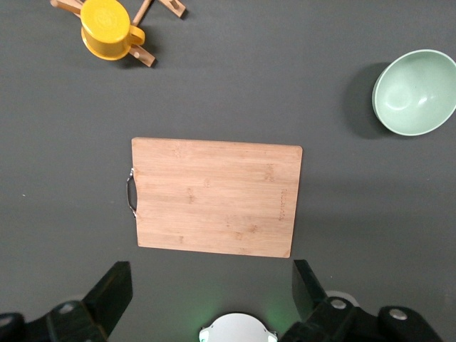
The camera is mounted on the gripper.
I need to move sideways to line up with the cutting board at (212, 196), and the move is 2.6 centimeters to the left.
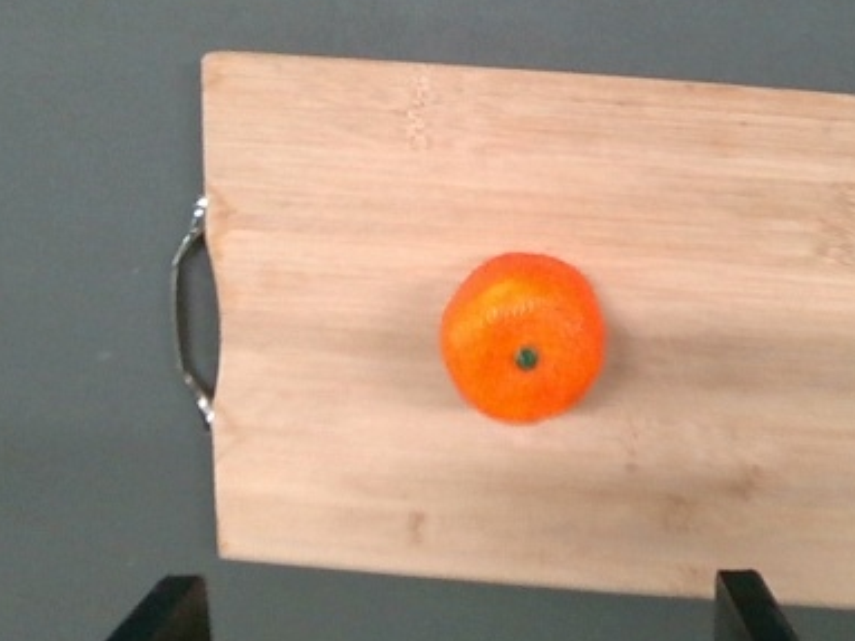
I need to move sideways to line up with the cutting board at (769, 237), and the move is 11.7 centimeters to the right.
